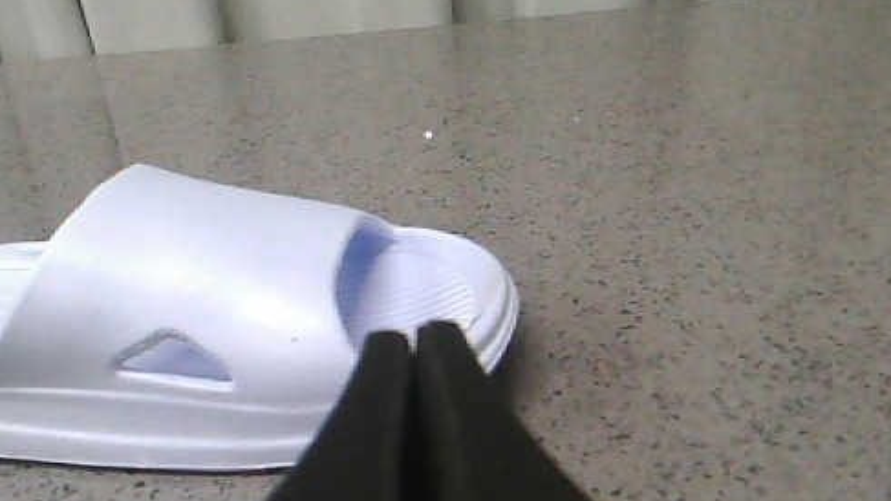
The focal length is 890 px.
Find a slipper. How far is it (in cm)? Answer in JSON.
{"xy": [191, 319], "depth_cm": 23.0}
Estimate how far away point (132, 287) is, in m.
0.23
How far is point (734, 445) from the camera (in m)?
0.23
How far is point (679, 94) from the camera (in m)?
0.46
